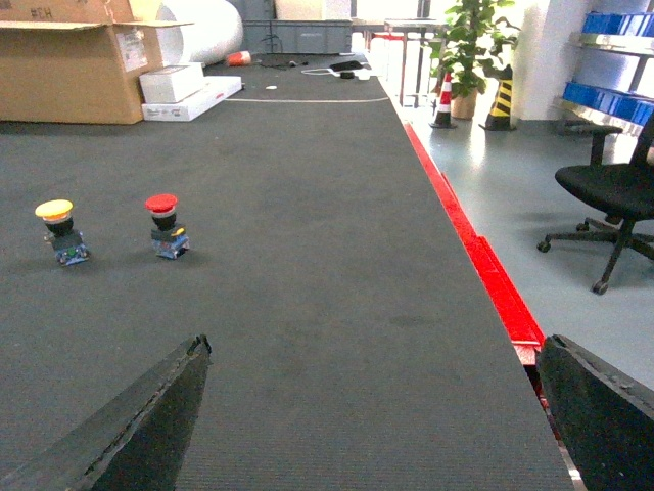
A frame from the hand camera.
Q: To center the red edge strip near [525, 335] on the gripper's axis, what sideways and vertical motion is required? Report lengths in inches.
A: Right: 7.3 inches / down: 8.5 inches.
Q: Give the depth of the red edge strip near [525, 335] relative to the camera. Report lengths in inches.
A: Approximately 16.7 inches.
